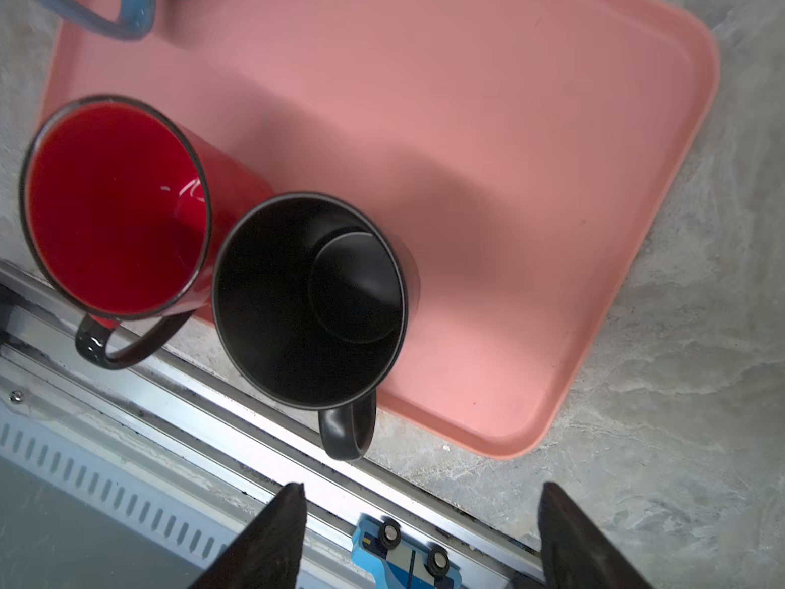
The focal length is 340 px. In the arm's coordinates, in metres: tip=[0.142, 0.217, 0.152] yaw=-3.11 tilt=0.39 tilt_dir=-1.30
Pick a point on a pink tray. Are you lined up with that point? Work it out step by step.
Pink tray: at (497, 112)
Going straight down, the gripper lands at: (431, 368)
Error right in the picture: about 0.041 m
Error up in the picture: about 0.154 m
Picture right, in the arm's axes = (cos(yaw), sin(yaw)) = (cos(-3.11), sin(-3.11)) = (-1.000, -0.032)
Picture up, in the arm's axes = (-sin(yaw), cos(yaw)) = (0.032, -1.000)
Move = error right * picture right + error up * picture up = 0.041 * (-1.000, -0.032) + 0.154 * (0.032, -1.000) = (-0.036, -0.155) m
Target = tip + move = (0.142, 0.217) + (-0.036, -0.155) = (0.106, 0.062) m
Distance to move = sqrt((-0.036)^2 + (-0.155)^2) = 0.159 m
Lined up (within 0.02 m)? 0.159 >= 0.02, so no
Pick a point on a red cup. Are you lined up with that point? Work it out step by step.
Red cup: at (136, 199)
Going straight down, the gripper lands at: (431, 368)
Error right in the picture: about -0.173 m
Error up in the picture: about 0.103 m
Picture right, in the arm's axes = (cos(yaw), sin(yaw)) = (cos(-3.11), sin(-3.11)) = (-1.000, -0.032)
Picture up, in the arm's axes = (-sin(yaw), cos(yaw)) = (0.032, -1.000)
Move = error right * picture right + error up * picture up = -0.173 * (-1.000, -0.032) + 0.103 * (0.032, -1.000) = (0.176, -0.097) m
Target = tip + move = (0.142, 0.217) + (0.176, -0.097) = (0.318, 0.120) m
Distance to move = sqrt(0.176^2 + (-0.097)^2) = 0.201 m
Lined up (within 0.02 m)? 0.201 >= 0.02, so no
